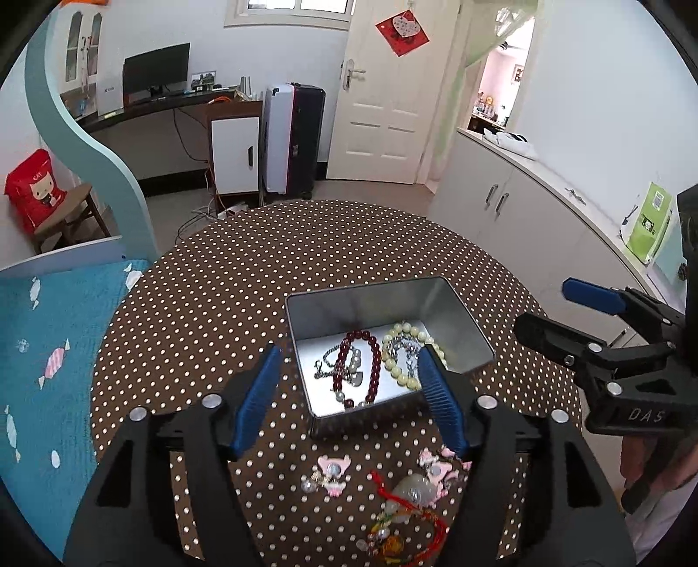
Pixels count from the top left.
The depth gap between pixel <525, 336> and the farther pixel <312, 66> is 131.9 cm.
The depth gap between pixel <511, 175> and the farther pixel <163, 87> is 27.1 cm.
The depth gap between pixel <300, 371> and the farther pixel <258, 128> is 104.2 cm.
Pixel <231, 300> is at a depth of 26.0 cm.
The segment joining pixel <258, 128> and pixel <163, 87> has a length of 94.5 cm.
